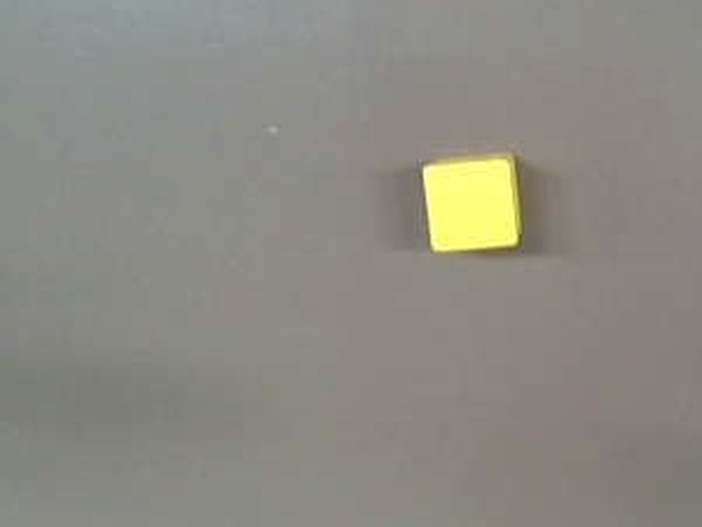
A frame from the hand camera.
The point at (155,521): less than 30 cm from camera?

No.

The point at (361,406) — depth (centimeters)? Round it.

Close to 60 cm.

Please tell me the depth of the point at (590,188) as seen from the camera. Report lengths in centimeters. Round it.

It's roughly 54 cm from the lens.

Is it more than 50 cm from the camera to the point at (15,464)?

Yes.

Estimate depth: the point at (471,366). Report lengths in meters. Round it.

Roughly 0.58 m.

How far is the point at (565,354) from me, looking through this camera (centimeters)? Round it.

About 56 cm.

